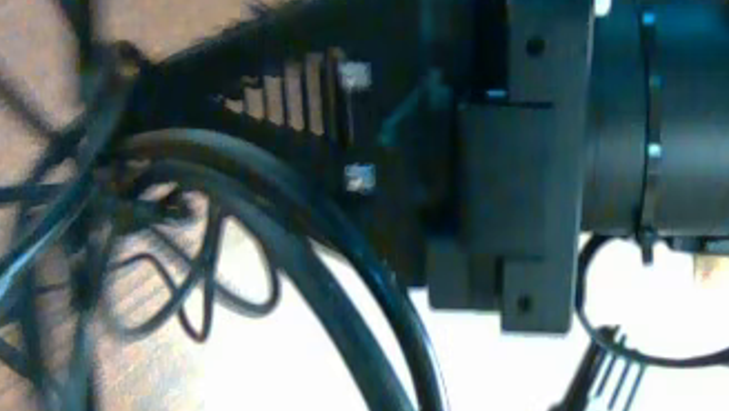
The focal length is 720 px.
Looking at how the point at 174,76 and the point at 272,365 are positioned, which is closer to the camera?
the point at 174,76

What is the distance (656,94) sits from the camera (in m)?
0.133

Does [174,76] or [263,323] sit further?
[263,323]

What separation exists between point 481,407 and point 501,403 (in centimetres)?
2.3

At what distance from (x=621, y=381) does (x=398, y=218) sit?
592 millimetres

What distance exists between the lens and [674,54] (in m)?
0.132

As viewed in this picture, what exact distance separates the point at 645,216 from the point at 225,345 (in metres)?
0.353

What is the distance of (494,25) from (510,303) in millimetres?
51

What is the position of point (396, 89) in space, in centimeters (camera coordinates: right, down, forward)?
(0.6, -2.1, 13.5)

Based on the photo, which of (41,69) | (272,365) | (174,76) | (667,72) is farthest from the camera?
(272,365)

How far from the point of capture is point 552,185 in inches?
4.87

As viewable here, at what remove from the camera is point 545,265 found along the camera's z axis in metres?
0.129

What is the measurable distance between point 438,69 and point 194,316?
350 mm

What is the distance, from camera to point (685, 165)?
0.136m

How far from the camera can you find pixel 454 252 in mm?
138

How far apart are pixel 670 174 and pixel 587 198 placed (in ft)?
0.055

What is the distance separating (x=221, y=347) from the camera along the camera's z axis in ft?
1.487

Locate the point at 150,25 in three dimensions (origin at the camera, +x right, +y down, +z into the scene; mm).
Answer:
(-135, -115, 487)

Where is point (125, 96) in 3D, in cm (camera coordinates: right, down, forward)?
(-5.0, -2.3, 16.2)

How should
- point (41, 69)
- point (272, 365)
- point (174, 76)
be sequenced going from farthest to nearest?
point (272, 365) > point (41, 69) > point (174, 76)

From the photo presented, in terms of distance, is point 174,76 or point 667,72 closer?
point 667,72

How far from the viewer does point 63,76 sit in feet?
1.451

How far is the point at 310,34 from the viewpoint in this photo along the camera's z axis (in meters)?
0.140
